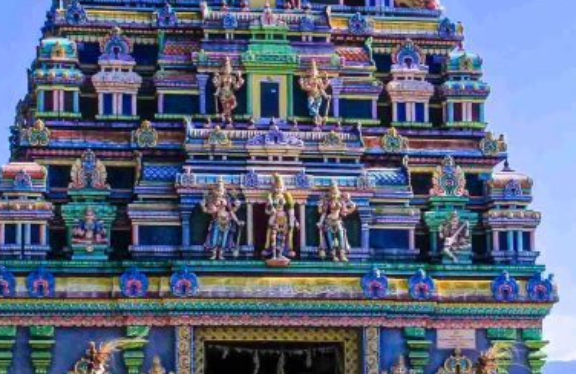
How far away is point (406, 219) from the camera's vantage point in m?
25.9

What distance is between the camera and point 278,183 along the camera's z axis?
25.1 meters

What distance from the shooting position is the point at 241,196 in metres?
25.1

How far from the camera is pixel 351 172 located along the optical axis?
1014 inches

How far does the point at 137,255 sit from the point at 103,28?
14.5 feet

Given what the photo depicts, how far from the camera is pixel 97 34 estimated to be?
27195 mm

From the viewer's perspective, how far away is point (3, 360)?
77.9 ft

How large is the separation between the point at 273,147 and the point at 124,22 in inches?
146

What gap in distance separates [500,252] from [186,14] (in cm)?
675

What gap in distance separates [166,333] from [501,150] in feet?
22.0

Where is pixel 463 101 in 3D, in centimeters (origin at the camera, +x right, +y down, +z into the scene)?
(299, -145, 2743)

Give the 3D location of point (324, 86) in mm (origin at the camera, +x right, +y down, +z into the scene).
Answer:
(597, -1661, 26706)

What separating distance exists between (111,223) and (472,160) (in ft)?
20.3

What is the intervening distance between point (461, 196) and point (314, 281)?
3215 millimetres

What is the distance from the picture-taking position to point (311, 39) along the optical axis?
27146mm

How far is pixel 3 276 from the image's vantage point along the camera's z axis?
78.5ft

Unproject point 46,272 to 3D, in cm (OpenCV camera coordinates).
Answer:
(-361, 127, 2414)

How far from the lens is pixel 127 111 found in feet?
87.2
